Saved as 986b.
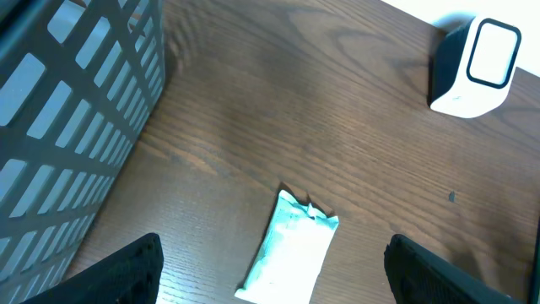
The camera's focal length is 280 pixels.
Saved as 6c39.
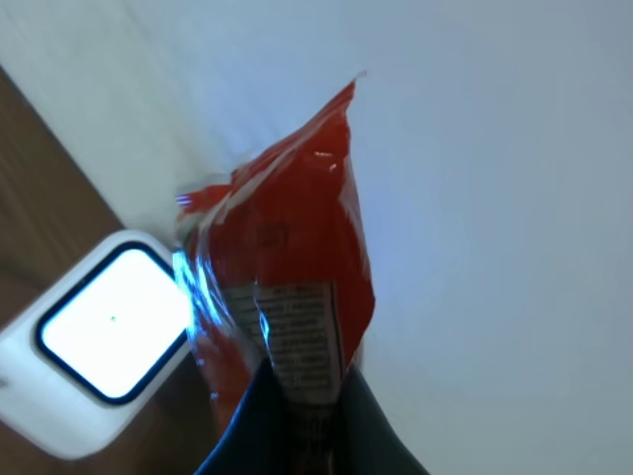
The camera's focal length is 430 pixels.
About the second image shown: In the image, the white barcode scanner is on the left.
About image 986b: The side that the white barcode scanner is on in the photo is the right.
